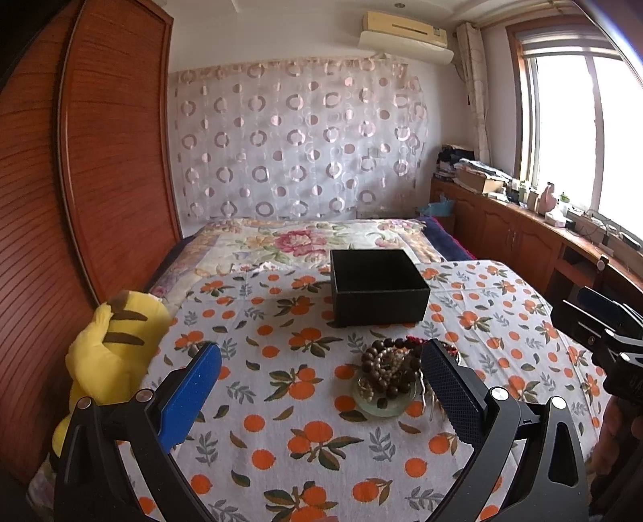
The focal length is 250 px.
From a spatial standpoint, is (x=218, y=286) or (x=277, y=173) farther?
(x=277, y=173)

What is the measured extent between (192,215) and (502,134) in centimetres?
295.5

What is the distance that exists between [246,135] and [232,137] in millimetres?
120

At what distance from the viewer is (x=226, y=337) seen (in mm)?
312

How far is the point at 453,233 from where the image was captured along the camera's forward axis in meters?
1.899

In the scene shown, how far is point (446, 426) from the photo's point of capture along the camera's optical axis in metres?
0.190

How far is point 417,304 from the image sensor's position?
31.5 cm

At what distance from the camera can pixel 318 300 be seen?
0.388 metres

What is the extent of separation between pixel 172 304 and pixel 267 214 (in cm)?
163.1

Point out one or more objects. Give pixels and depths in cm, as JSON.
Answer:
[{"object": "pale green dish", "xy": [381, 401], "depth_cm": 22.7}]

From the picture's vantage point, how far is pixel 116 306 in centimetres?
41.1

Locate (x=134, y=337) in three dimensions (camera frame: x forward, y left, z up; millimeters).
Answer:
(409, 403, -139)

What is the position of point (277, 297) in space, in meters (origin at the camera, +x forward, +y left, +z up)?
(0.395, 0.071, -0.039)

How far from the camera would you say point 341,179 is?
211.2 cm

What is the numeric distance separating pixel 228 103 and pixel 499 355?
234.1 cm

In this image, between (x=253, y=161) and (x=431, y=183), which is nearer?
(x=253, y=161)

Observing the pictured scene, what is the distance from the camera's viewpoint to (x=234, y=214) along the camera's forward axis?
7.074 ft
